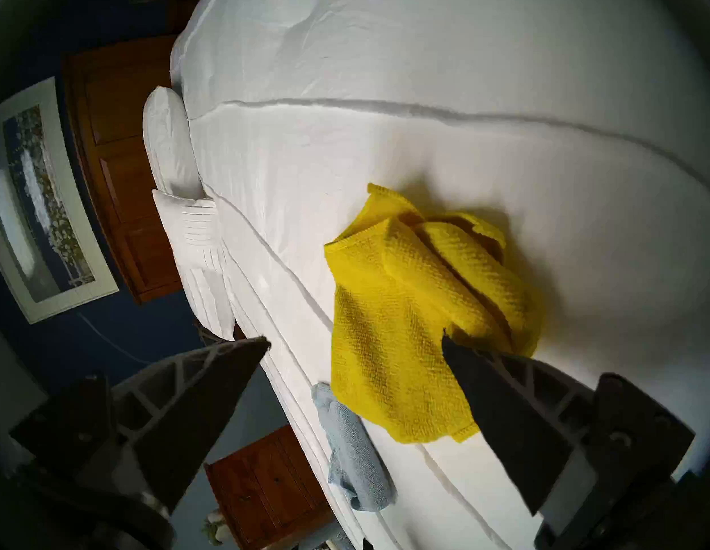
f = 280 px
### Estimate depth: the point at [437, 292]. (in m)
0.114 m.

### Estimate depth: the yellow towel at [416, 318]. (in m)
0.144 m.

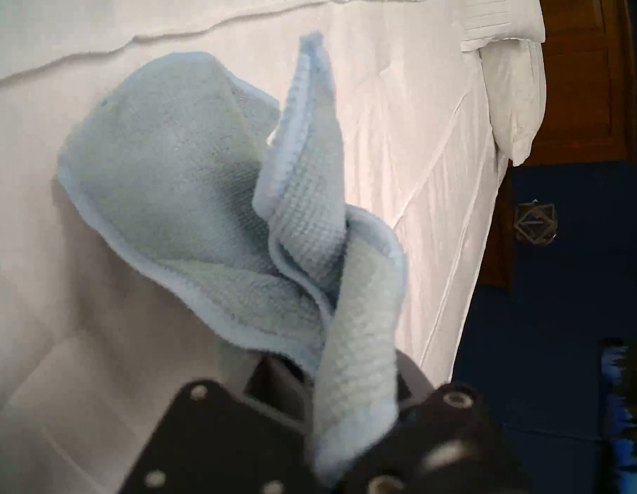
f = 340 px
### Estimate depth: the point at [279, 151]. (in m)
0.089 m.

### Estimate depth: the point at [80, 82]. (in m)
0.110 m.

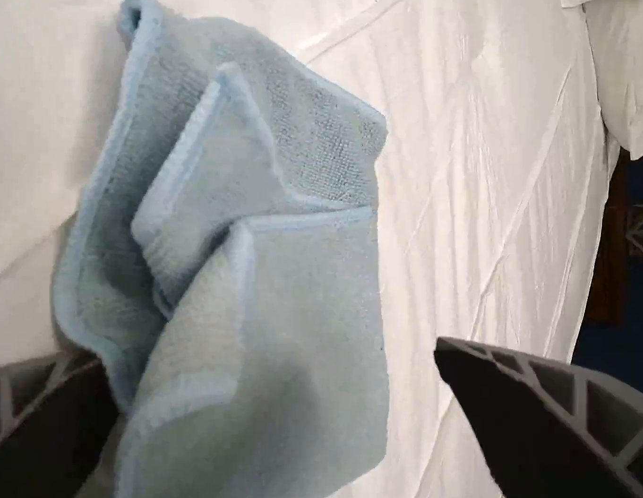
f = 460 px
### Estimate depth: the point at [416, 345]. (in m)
0.273 m.

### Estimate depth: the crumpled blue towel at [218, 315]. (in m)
0.098 m.

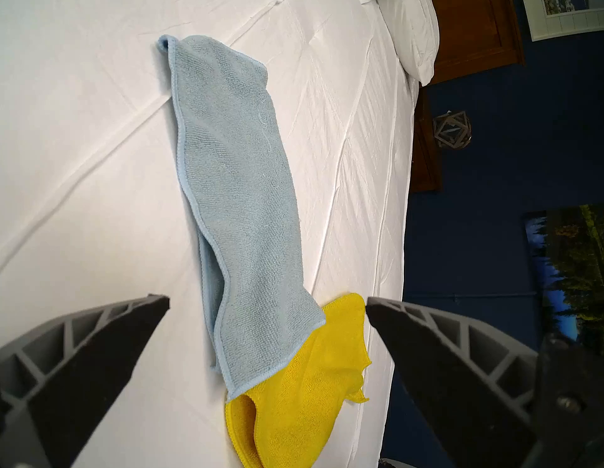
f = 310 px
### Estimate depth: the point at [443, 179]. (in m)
1.886 m.

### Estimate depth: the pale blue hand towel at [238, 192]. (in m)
0.247 m.

